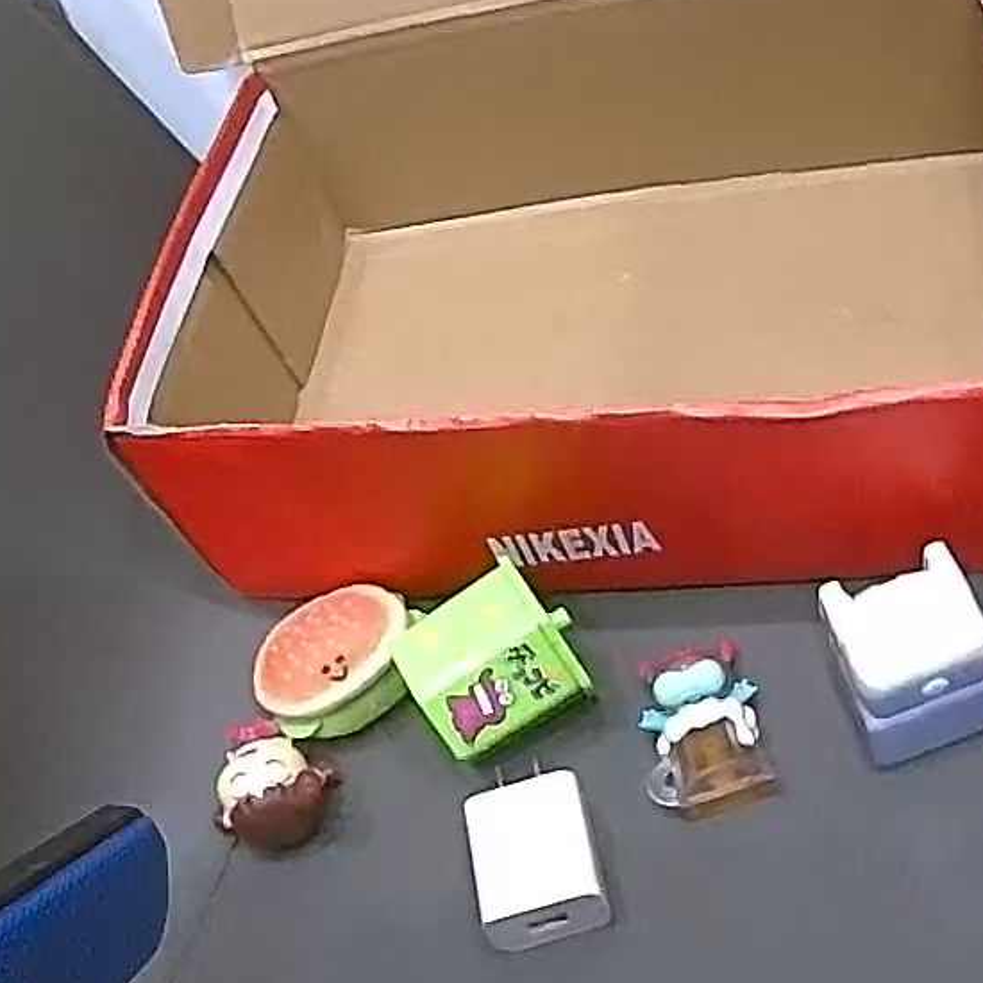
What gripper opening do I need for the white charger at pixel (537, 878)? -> 3.7 cm
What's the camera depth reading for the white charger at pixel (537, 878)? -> 39.5 cm
